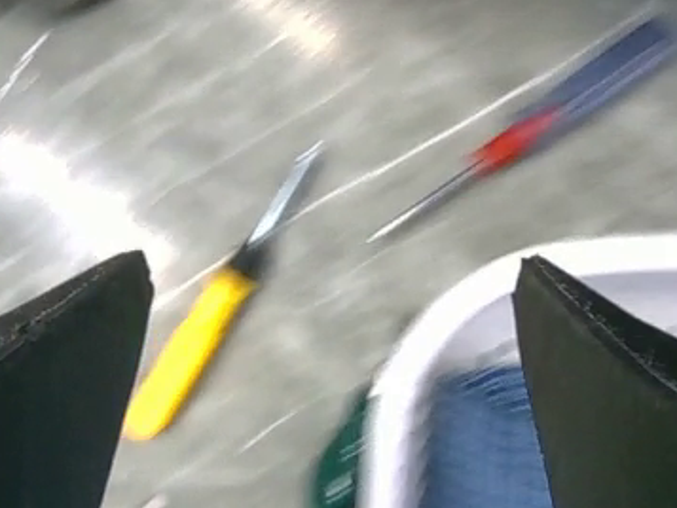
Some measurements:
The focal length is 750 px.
> If I wanted my jaws lined up with the red-blue screwdriver located at [567, 107], how far would I slide sideways (centimeters)?
For the red-blue screwdriver located at [567, 107]: 9.6cm right.
> Is the red-blue screwdriver located at [567, 107] still farther away than 20cm along the line the tool tip is pointing? Write 1 for yes and 0 for no.
0
> Operator question: is the white basket located at [645, 253] to the gripper's left in this view? Write 1 for yes and 0 for no.
0
> find the forward offset of the white basket located at [645, 253] from the fingertips along the gripper's pointing direction
Measure in centimeters.
Around 5.7cm to go.
